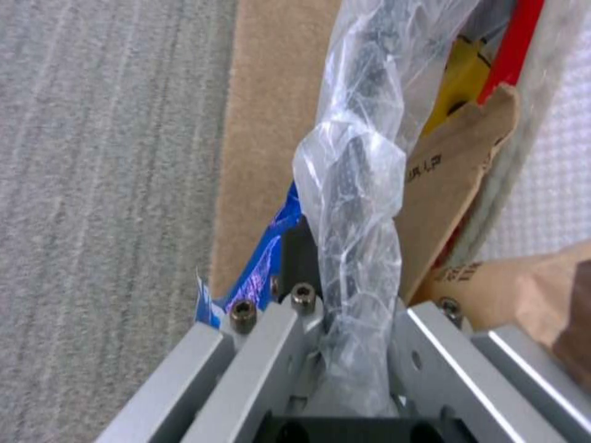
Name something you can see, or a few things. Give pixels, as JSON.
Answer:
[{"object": "crinkled clear liner", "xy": [354, 202]}]

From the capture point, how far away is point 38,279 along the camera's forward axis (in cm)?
37.1

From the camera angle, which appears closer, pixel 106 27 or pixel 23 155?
pixel 23 155

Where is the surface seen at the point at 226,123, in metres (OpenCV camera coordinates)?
(-0.106, -0.116, 0.464)

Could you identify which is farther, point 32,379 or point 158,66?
point 158,66

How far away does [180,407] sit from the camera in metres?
0.07

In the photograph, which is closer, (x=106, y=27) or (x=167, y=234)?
(x=167, y=234)

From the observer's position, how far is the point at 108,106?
45.2cm

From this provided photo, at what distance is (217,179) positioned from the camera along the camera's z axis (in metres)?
0.44

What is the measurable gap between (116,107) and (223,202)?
0.20 metres

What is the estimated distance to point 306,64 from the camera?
51.3 cm

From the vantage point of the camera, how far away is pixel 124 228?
15.88 inches

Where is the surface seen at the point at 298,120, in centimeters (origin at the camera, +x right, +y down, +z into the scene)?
(0.7, -12.3, 47.9)

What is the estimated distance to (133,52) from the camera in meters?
0.48

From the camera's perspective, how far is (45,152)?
0.42 m

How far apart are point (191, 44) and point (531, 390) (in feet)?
1.81

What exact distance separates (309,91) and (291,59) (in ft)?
0.19

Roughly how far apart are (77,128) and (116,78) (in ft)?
0.27
